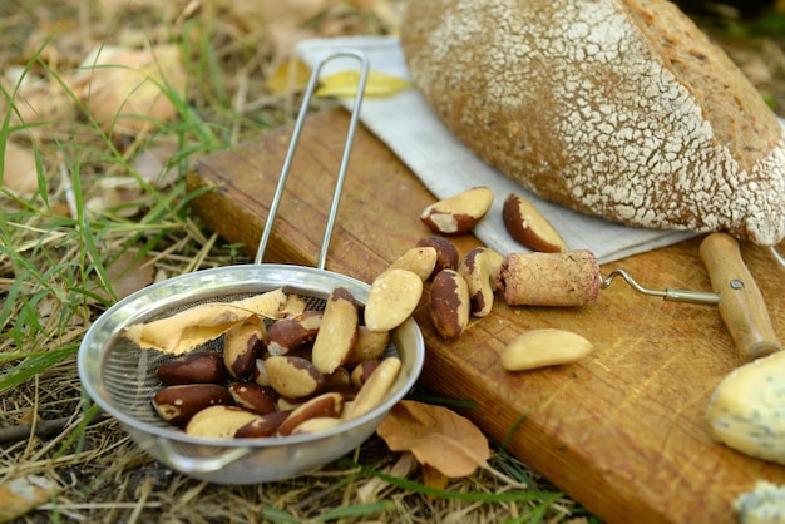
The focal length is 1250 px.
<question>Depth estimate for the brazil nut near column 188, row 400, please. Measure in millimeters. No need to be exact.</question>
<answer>Roughly 505 mm</answer>
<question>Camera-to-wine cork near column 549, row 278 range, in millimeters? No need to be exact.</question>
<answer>Roughly 555 mm</answer>
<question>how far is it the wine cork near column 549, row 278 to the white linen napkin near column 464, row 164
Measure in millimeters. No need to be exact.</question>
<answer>Roughly 135 mm</answer>
